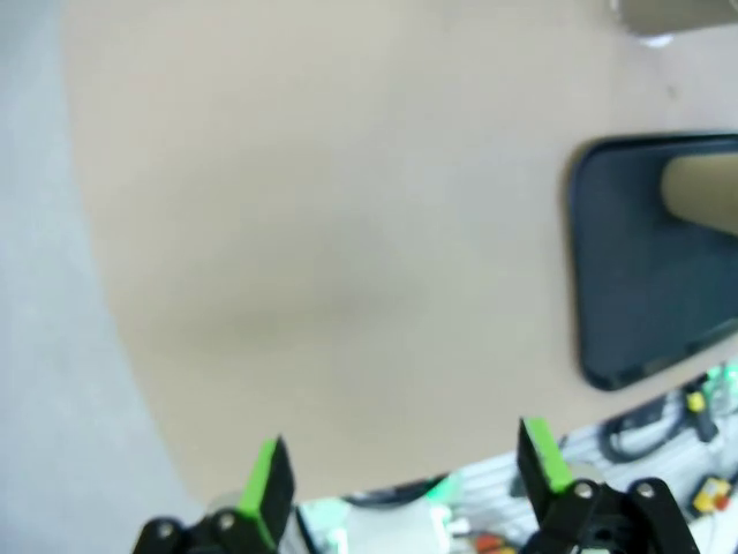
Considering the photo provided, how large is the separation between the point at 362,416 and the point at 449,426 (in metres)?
0.089

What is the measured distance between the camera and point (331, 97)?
1.057 ft

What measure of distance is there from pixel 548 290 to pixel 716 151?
288 millimetres

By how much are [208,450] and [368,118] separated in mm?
355

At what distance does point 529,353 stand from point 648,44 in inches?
14.05

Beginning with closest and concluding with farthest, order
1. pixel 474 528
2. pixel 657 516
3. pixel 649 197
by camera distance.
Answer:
pixel 657 516, pixel 649 197, pixel 474 528

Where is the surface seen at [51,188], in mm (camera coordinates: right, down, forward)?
(-339, -101, 352)

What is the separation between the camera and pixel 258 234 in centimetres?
34.5

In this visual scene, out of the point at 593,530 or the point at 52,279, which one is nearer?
the point at 593,530

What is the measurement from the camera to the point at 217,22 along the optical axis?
0.973 ft

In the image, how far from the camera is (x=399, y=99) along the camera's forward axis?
0.327 m

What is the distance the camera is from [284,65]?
0.312 meters

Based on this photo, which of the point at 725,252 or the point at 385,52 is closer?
the point at 385,52

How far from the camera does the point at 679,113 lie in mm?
343

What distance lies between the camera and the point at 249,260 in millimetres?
349

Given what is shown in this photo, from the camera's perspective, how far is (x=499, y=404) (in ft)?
1.320

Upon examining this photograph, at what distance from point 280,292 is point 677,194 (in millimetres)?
401

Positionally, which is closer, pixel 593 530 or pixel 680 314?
pixel 593 530

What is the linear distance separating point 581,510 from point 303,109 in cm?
32.8

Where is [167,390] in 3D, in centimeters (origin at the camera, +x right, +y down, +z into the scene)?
(-19.7, 10.4, 37.2)

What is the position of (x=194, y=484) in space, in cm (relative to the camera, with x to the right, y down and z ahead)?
(-19.2, 22.0, 40.1)

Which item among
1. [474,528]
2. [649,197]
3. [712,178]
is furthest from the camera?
[474,528]

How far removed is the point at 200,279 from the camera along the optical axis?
350 millimetres
